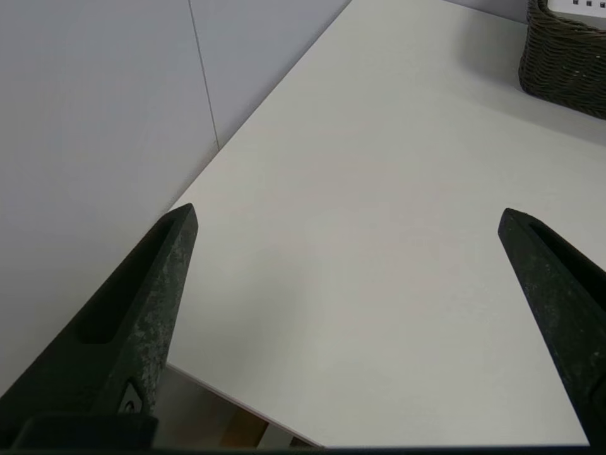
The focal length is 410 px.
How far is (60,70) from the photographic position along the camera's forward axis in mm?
230

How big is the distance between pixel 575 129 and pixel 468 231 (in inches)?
8.02

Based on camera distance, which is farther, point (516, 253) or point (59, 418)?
point (516, 253)

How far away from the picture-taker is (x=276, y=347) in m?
0.292

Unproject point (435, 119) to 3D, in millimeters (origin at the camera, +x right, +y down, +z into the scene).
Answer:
(144, -117, 435)

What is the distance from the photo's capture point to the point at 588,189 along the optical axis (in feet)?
1.260

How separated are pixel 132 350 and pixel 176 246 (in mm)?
33

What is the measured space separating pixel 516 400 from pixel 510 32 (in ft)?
1.591

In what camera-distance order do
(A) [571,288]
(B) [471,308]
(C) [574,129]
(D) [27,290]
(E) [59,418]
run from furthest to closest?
(C) [574,129], (B) [471,308], (D) [27,290], (A) [571,288], (E) [59,418]

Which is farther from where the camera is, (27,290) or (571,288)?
(27,290)

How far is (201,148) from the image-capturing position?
378 millimetres

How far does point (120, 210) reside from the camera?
31.1 cm

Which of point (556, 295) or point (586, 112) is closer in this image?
point (556, 295)

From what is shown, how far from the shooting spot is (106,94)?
26.2cm

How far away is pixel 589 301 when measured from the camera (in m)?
0.082

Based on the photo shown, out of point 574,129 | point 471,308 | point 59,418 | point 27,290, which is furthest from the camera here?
point 574,129

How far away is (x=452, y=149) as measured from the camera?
0.409 metres

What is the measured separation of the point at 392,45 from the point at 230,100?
24.2cm

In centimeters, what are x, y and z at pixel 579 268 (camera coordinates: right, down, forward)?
(6.4, 1.0, 9.1)

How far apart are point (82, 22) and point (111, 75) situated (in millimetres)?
35

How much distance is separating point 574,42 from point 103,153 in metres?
0.422

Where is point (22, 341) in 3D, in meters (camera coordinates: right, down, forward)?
(-0.184, 0.075, 0.272)

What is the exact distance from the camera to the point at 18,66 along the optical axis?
20.9 centimetres
